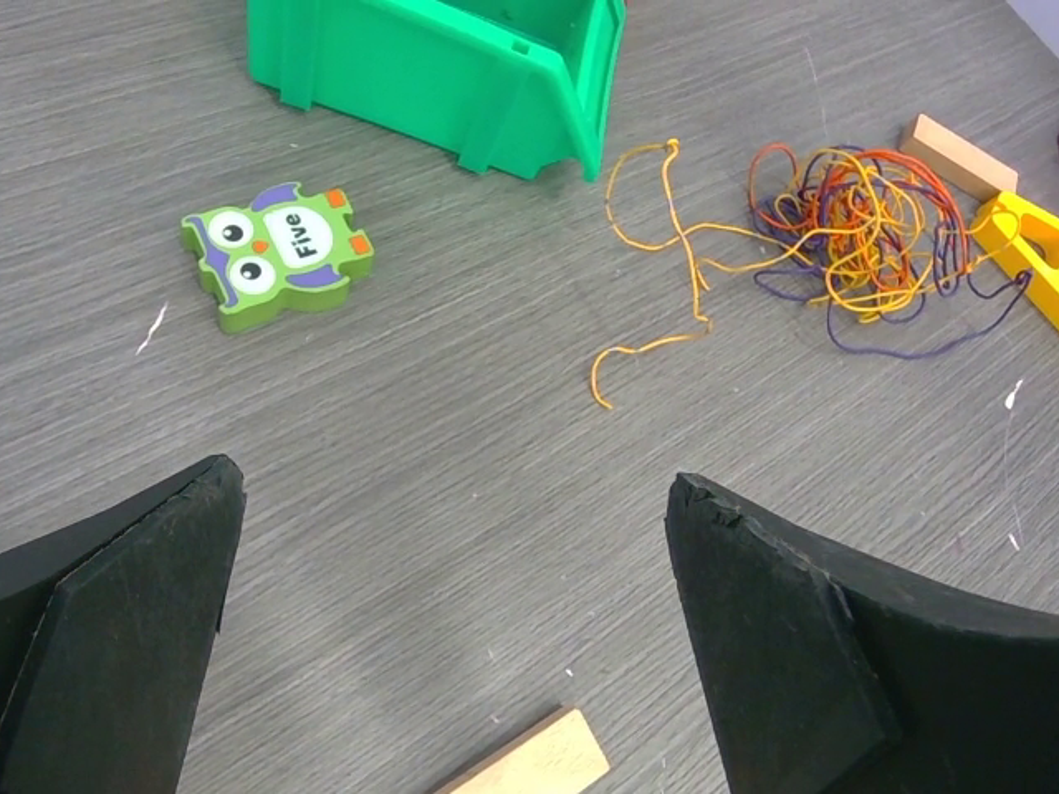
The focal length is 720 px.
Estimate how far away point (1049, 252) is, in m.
0.445
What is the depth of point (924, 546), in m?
0.343
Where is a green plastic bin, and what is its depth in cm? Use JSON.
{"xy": [480, 75], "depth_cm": 30.3}
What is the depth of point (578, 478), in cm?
31.0
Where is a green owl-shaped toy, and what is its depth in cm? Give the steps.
Location: (280, 252)
Edges: (201, 281), (356, 230)
Apparent size = √((356 − 201)² + (281 − 230)²) = 163 px
True size ≈ 6.7 cm
Depth = focal length × true size ÷ apparent size = 720 × 6.7 ÷ 163 = 29.6 cm
